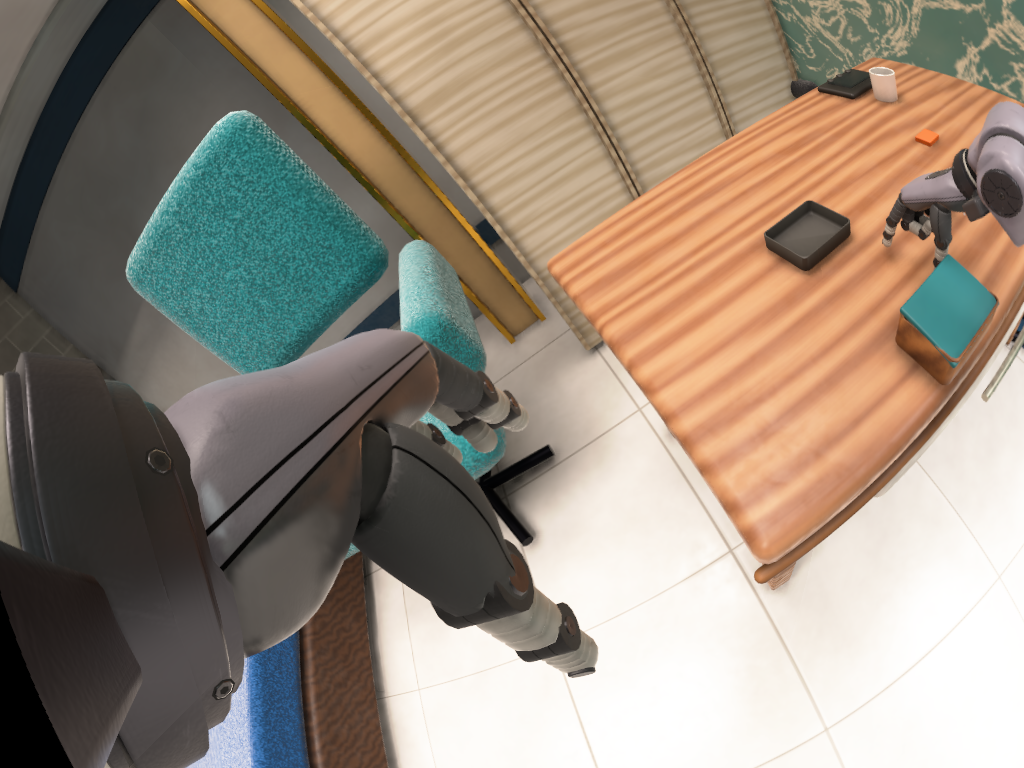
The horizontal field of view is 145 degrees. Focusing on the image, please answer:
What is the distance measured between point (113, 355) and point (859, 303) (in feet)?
10.98

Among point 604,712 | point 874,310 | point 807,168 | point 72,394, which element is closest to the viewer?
point 72,394

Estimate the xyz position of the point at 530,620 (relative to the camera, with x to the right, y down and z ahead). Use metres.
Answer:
(0.005, 0.064, 0.096)

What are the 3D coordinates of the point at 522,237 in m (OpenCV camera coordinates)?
(0.035, -0.485, 1.276)

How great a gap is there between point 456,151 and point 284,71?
2.680ft

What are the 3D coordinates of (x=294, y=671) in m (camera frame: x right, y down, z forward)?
(-0.765, 1.011, 1.020)

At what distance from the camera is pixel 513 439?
5.434ft

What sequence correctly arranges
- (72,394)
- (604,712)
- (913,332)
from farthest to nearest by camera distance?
1. (604,712)
2. (913,332)
3. (72,394)

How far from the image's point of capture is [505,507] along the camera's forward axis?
1.41 meters

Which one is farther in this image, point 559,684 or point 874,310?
point 559,684

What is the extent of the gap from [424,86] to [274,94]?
26.49 inches

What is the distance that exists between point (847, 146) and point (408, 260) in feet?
3.48

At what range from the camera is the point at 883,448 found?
28.2cm

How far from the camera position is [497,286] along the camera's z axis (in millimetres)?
1833

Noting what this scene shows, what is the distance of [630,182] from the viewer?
47.43 inches

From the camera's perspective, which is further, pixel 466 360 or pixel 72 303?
pixel 72 303

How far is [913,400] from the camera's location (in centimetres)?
27.6

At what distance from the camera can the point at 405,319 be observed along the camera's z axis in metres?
0.79

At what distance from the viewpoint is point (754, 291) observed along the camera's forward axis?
18.85 inches

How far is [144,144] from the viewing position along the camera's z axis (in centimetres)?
115.3

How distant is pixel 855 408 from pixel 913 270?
0.790ft

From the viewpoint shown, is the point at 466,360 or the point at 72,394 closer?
the point at 72,394

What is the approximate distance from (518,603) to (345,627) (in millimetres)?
1671
